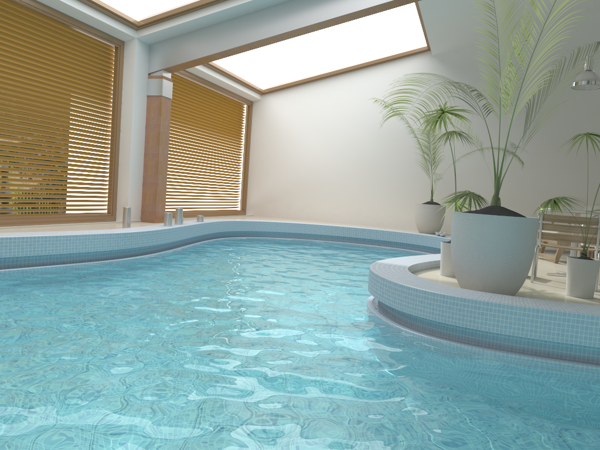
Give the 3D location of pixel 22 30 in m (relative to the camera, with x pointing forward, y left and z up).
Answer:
(7.03, 3.76, 2.64)

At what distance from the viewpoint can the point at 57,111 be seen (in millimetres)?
7738

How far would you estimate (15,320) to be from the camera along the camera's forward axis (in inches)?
135

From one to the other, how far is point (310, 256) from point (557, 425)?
575 centimetres

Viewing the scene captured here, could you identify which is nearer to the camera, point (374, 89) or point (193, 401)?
point (193, 401)

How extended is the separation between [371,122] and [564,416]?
1087 centimetres

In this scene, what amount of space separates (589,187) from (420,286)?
30.5 feet

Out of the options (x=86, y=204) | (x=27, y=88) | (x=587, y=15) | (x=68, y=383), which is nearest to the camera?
(x=68, y=383)

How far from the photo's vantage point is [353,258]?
809 cm

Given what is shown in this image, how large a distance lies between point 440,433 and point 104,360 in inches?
69.0

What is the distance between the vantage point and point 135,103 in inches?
343

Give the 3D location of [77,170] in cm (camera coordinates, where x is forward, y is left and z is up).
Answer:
(826, 353, 86)

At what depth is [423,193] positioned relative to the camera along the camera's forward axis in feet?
40.8

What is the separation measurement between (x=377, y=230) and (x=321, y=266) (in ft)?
12.0

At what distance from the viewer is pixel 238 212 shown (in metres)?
13.5

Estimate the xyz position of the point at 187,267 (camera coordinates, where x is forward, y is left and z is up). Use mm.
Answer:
(6105, 1318, -499)

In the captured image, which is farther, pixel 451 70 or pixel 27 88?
pixel 451 70

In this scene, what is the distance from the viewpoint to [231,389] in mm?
2508

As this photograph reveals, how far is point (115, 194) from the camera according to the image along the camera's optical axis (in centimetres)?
877

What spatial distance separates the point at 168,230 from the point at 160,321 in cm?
382

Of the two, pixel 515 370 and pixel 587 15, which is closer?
pixel 515 370

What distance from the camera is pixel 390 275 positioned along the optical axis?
4.33 meters

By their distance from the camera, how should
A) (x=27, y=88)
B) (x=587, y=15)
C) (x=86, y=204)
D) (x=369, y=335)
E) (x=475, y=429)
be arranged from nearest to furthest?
(x=475, y=429), (x=369, y=335), (x=27, y=88), (x=86, y=204), (x=587, y=15)
